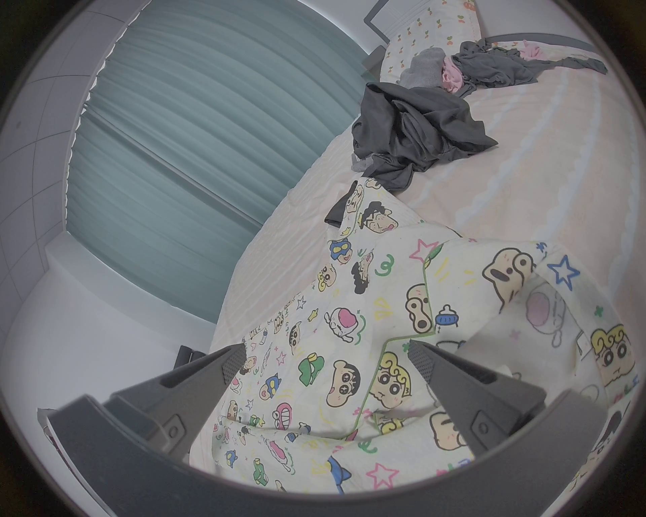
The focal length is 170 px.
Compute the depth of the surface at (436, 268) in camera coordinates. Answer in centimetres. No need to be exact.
About 13 cm
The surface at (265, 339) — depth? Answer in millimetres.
About 348 mm
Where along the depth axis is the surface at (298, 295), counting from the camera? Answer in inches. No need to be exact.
About 13 in
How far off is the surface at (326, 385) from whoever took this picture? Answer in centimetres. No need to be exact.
About 17 cm
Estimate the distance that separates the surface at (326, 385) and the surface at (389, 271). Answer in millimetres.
About 145 mm
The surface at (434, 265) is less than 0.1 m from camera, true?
Nope
